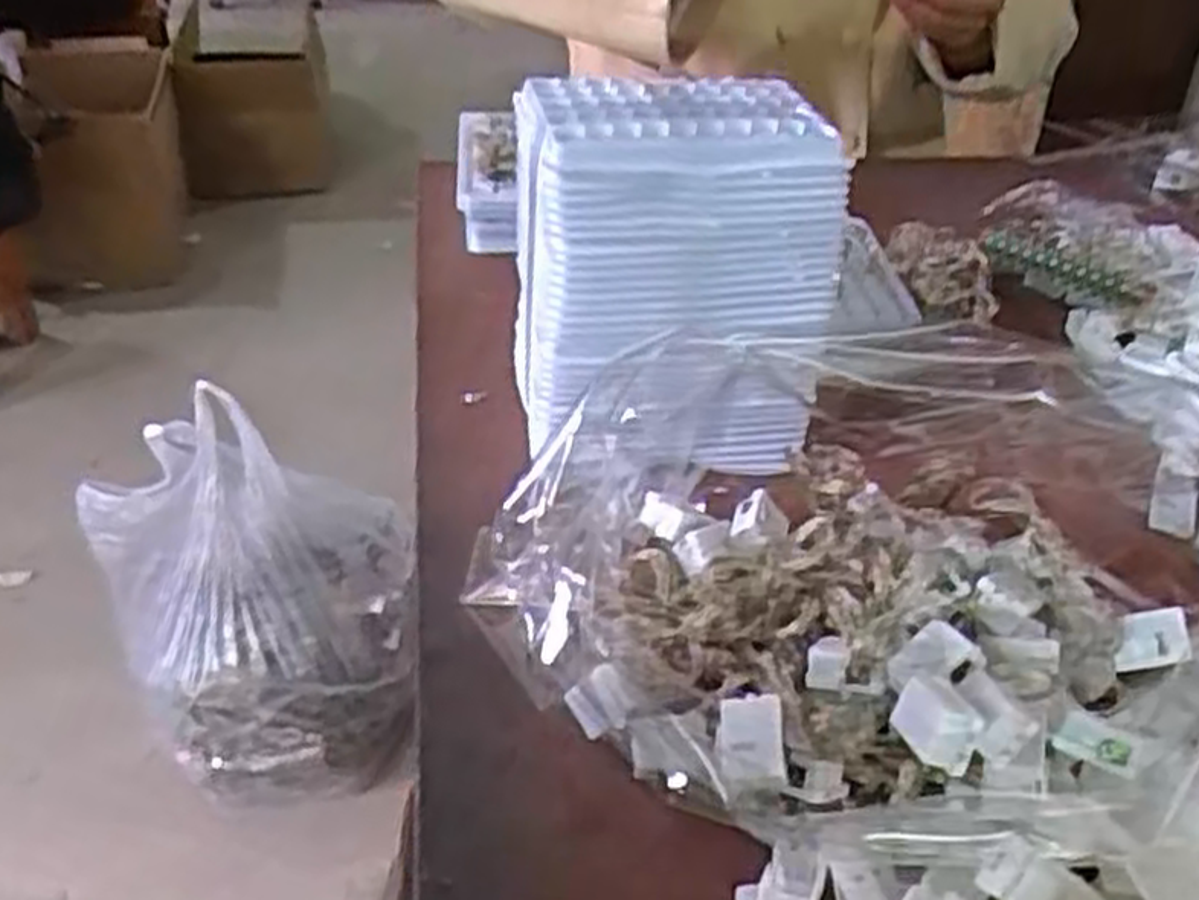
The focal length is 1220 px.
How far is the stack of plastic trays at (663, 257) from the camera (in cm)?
55.4
